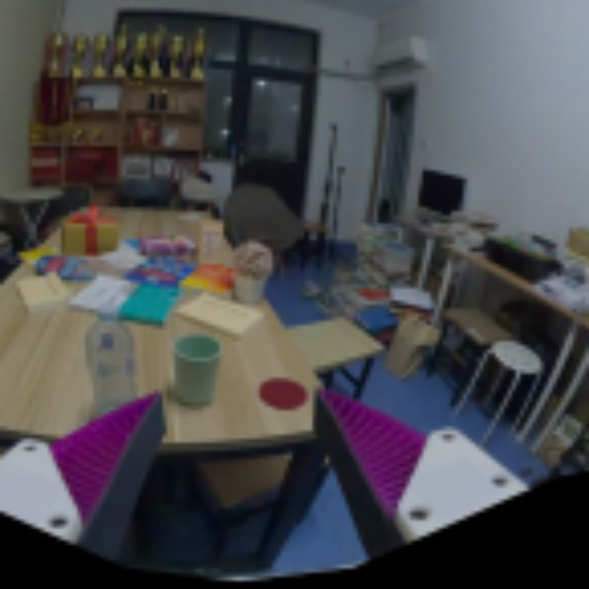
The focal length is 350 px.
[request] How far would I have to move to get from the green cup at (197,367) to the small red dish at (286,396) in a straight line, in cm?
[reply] 19.5 cm.
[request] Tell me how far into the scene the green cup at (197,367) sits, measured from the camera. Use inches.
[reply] 21.0 in.
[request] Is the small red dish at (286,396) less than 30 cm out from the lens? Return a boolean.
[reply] False
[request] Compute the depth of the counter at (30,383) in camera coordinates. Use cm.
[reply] 49.8 cm.
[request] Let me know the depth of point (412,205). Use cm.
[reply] 323.0 cm.
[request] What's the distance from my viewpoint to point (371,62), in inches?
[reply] 132.0 in.
